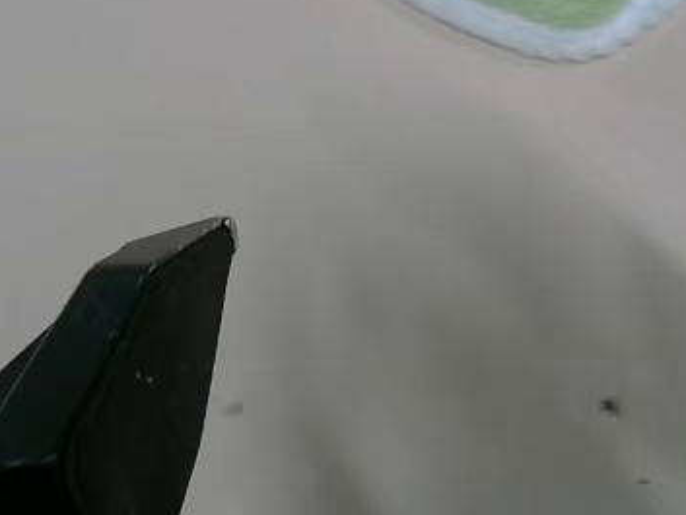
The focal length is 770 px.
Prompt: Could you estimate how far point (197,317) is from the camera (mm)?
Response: 93 millimeters.

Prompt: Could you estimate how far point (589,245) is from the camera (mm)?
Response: 165 millimeters.

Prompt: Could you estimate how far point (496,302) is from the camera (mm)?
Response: 166 millimeters.

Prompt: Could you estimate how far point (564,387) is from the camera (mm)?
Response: 153 millimeters.

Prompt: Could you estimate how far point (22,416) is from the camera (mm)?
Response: 66 millimeters.

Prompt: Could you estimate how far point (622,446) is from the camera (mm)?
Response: 143 millimeters.

